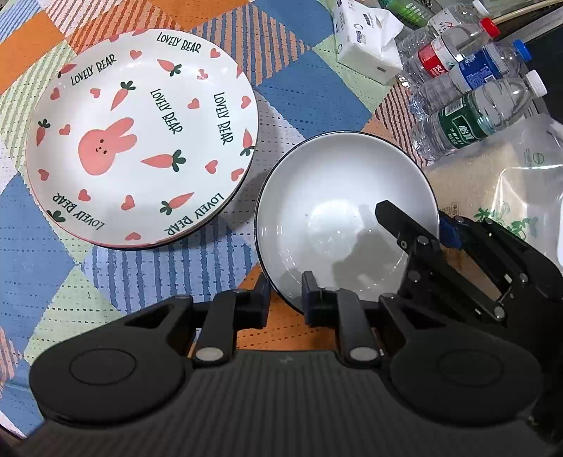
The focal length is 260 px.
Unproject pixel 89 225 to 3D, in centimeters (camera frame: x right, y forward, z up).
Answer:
(-13.4, 14.4, -0.6)

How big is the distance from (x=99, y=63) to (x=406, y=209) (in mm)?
288

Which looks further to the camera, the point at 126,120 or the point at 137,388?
the point at 126,120

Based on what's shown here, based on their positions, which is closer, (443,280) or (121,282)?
(443,280)

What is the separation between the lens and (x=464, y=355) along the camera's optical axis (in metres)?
0.05

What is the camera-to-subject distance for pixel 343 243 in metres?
0.20

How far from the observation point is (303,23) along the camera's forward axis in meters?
0.31

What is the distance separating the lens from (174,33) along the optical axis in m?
0.18

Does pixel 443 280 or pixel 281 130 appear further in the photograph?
pixel 281 130

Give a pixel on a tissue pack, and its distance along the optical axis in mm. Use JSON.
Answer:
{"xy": [366, 39], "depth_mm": 283}

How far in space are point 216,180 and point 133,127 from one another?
0.09m

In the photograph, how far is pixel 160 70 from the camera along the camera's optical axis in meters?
0.20

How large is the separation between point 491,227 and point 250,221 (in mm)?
200

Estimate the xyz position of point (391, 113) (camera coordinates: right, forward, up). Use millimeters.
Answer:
(157, 344, 153)

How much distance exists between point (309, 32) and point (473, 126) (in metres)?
0.26

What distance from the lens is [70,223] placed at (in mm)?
135

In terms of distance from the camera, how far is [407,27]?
34.8 cm

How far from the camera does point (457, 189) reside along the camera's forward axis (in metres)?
0.27
